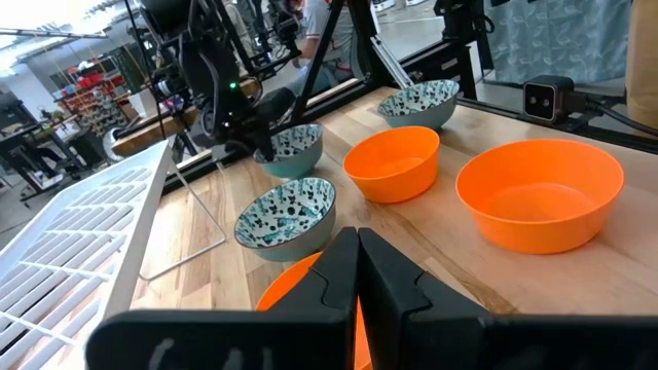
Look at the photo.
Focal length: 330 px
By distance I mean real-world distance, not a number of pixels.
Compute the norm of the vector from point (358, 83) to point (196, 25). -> ~45.7 cm
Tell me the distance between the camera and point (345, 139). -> ~60.9 cm
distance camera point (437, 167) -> ~39.8 cm
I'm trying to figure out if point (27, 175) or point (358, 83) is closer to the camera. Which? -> Point (358, 83)
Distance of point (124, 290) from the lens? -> ~17.2 cm
